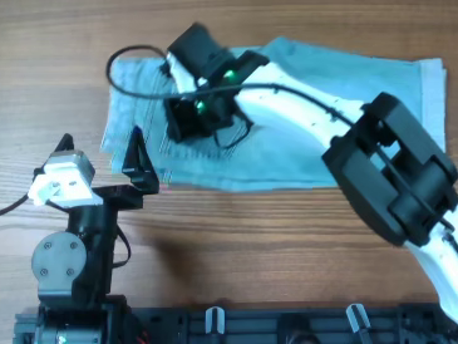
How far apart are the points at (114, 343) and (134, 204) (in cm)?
16.2
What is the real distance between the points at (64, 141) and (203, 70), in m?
0.20
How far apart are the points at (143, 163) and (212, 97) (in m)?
0.13
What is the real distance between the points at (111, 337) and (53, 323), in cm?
6.5
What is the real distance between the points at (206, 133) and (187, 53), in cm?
14.6
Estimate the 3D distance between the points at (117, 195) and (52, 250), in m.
0.11
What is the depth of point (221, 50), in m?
0.74
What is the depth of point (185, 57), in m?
0.75
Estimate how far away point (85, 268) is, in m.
0.60
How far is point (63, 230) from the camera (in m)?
0.60
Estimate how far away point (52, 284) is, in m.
0.58
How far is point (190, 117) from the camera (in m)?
0.82
